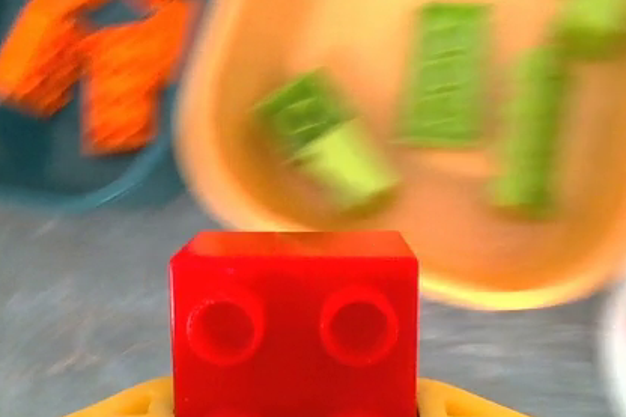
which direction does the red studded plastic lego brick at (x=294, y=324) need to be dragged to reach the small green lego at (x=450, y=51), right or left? right
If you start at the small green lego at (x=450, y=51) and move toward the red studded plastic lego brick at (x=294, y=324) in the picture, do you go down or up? down
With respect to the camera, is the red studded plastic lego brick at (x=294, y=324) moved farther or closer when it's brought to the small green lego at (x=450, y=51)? farther
